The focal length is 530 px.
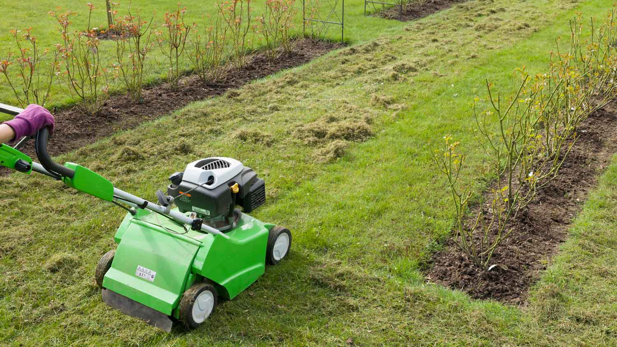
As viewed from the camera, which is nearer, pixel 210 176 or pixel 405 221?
pixel 210 176

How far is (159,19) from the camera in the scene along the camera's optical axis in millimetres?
11281

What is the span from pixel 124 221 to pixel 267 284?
3.61ft

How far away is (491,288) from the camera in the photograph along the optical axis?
3.72 m

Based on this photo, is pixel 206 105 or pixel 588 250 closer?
pixel 588 250

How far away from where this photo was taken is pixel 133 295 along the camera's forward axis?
332cm

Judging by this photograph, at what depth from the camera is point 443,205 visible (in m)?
4.79

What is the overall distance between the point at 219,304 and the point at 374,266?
46.9 inches

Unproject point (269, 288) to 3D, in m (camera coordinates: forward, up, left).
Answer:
(3.74, -0.82, 0.28)

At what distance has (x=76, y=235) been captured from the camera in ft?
14.1

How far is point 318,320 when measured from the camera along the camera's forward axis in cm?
345

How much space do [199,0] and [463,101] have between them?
858 centimetres

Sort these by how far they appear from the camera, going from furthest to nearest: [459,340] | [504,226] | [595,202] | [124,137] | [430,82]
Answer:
1. [430,82]
2. [124,137]
3. [595,202]
4. [504,226]
5. [459,340]

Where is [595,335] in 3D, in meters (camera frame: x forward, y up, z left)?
(3.26, -1.01, -1.78)

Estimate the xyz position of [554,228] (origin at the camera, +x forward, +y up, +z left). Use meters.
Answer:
(4.43, -0.46, -2.07)

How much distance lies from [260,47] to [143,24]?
9.07ft

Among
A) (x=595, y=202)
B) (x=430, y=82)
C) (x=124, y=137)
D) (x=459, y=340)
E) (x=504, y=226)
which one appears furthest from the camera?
(x=430, y=82)

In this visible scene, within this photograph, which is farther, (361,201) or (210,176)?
(361,201)

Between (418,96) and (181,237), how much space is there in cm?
487

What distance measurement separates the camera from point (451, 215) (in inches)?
182

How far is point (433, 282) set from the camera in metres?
3.84

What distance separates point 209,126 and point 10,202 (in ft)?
7.78

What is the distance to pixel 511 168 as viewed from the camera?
175 inches
